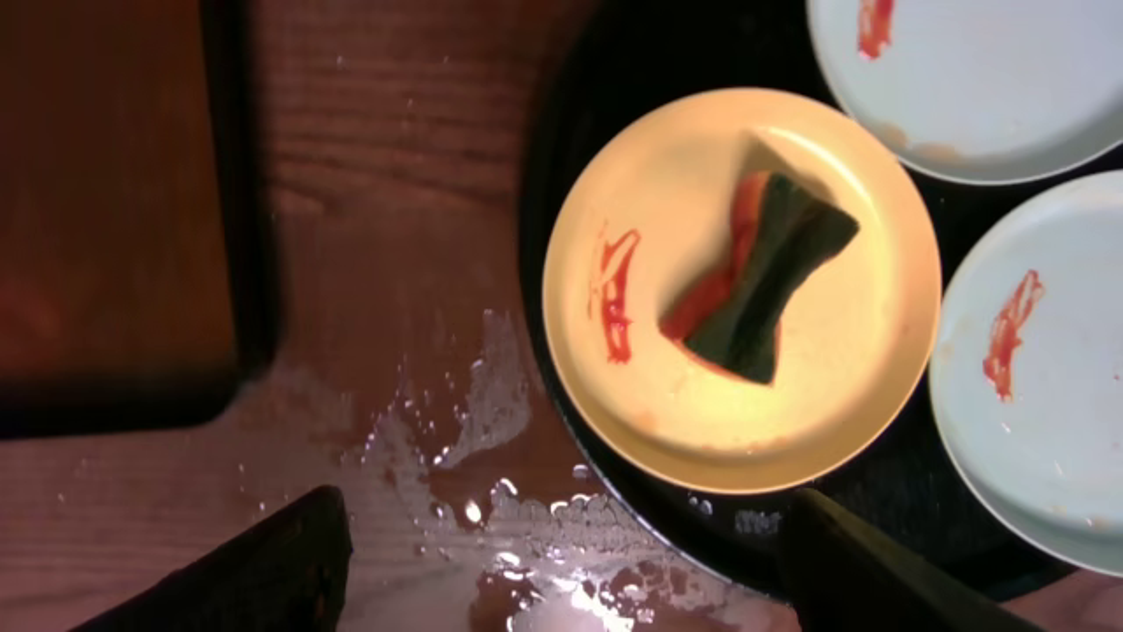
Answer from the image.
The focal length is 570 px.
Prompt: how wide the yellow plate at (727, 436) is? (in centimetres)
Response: around 18.4 cm

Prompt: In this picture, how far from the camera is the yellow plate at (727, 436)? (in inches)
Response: around 11.1 in

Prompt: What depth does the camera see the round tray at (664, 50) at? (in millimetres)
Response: around 270 mm

